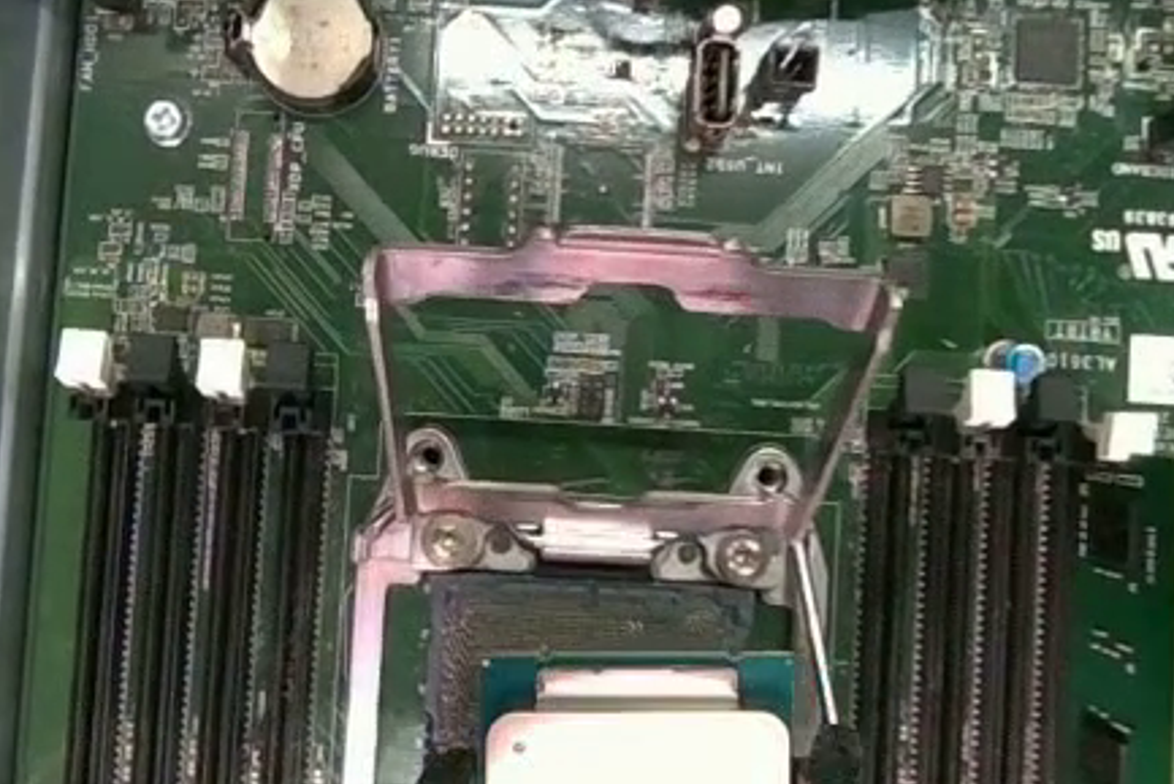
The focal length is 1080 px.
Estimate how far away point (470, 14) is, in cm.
18.0
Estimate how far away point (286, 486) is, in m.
0.172
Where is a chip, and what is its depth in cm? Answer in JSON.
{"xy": [1045, 42], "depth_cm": 18.2}
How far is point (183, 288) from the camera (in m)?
0.176
